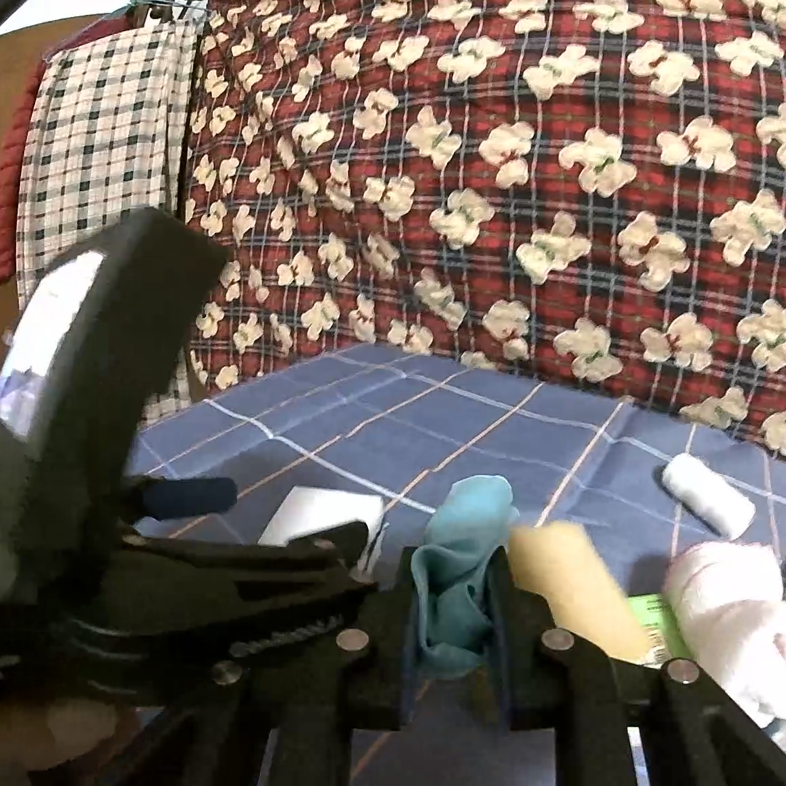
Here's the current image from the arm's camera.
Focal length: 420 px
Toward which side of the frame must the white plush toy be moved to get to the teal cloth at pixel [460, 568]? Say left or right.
left
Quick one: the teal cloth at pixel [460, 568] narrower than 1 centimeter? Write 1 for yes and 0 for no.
0
